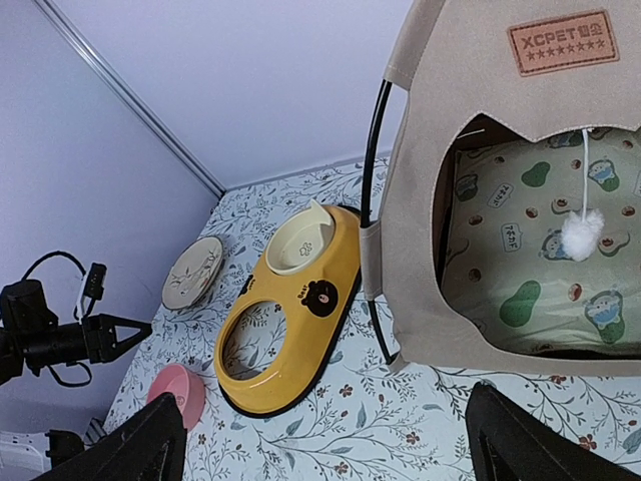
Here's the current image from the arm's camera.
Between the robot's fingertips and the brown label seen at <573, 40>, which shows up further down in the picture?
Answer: In the picture, the robot's fingertips appear further down.
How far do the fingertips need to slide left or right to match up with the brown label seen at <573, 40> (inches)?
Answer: Close to 5.5 in to the right.
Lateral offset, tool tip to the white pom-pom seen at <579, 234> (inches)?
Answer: About 7.7 in to the right, I think.
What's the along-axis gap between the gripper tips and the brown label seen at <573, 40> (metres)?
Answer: Around 0.105 m to go.
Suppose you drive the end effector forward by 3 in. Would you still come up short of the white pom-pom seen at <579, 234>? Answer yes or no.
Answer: Yes
